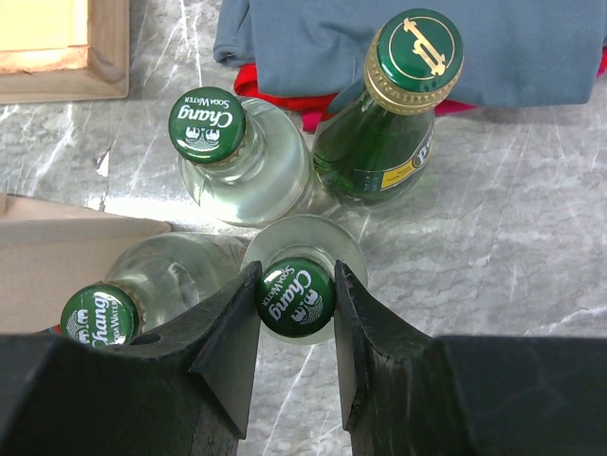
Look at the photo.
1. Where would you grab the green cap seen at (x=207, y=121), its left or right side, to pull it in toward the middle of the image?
right
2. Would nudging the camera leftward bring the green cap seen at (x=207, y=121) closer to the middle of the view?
yes
